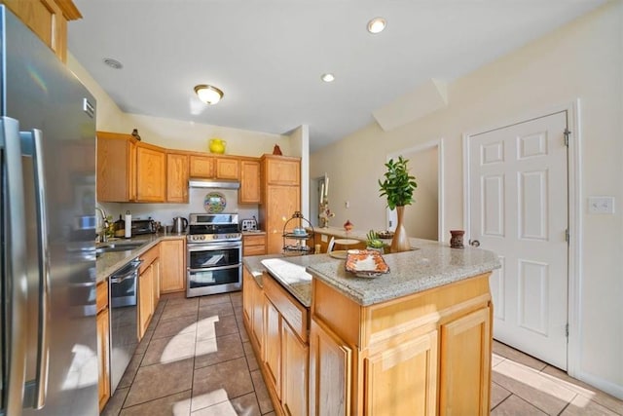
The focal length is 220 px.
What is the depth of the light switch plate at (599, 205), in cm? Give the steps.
Opposite edges: (587, 205), (614, 205)
Real span ≈ 19.1 cm
Span in pixels = 614 - 587 = 27 px
Distance = focal length · real span / span in pixels = 220 · 19.1 / 27 = 155.6 cm
